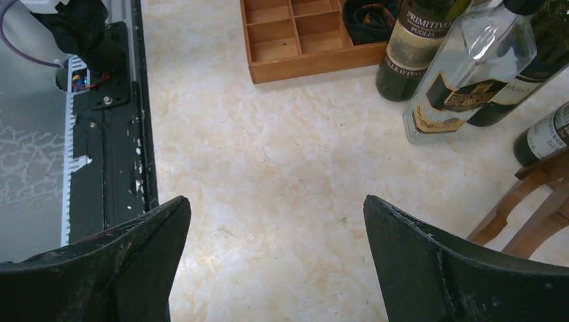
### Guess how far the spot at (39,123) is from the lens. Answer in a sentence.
As far as I can tell, the spot at (39,123) is 50.7 cm from the camera.

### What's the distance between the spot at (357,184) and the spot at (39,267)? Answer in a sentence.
Measured in 3D, the distance from the spot at (357,184) to the spot at (39,267) is 40.6 cm.

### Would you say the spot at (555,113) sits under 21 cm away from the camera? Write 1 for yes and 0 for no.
0

